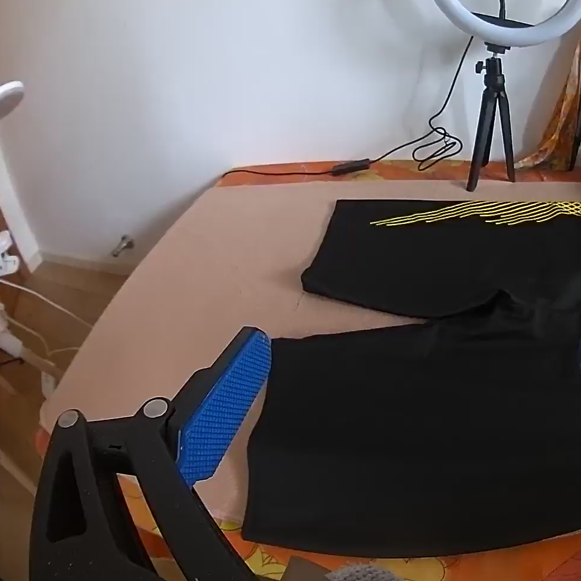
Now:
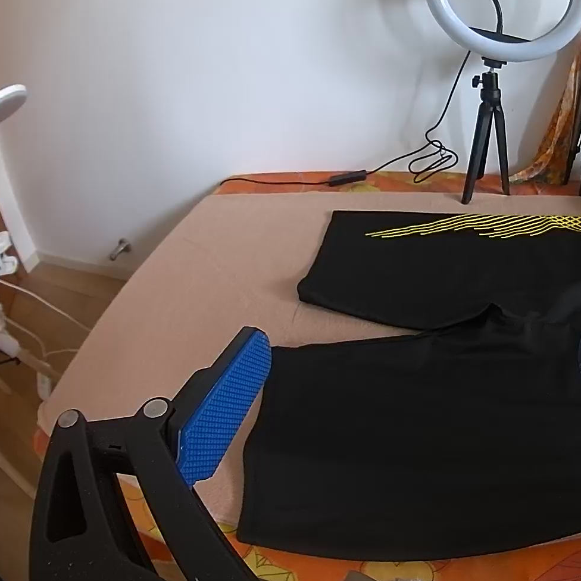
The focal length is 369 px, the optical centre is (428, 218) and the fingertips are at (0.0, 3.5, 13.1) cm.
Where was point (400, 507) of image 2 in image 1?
[405, 502]
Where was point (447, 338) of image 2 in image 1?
[454, 326]
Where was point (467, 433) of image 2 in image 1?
[474, 424]
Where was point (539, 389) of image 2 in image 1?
[548, 377]
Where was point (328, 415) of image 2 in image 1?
[332, 407]
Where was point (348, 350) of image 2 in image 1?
[352, 341]
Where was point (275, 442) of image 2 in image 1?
[276, 436]
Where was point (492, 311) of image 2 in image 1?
[501, 298]
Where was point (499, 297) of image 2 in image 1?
[506, 283]
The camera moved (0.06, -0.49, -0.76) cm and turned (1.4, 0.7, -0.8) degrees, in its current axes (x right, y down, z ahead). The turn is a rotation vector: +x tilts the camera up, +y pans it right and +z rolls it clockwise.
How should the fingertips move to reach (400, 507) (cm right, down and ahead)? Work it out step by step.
Match in image 1: (405, 502)
Lens distortion: too large to triangulate
Depth by eye ≈ 18.3 cm
Right of the camera ≈ -1.8 cm
Down from the camera ≈ 18.7 cm
Offset = (right, down, depth) - fingertips = (-1.8, 18.7, 18.3) - (0.0, 3.5, 13.1) = (-1.8, 15.2, 5.2) cm
Would the fingertips close on that exact spot? no
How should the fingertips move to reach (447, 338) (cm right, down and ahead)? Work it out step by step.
Match in image 1: (454, 326)
Lens distortion: small
Corrected for the turn = (454, 326) rotated by (-1.4, -0.7, 0.8) degrees = (448, 336)
Disparity in y = 336 - 338 = -2 px, too small to triangulate
Depth by eye ≈ 31.1 cm
Right of the camera ≈ 1.7 cm
Down from the camera ≈ 10.5 cm
Offset = (right, down, depth) - fingertips = (1.7, 10.5, 31.1) - (0.0, 3.5, 13.1) = (1.7, 7.0, 18.0) cm
Would the fingertips close on that exact spot? no
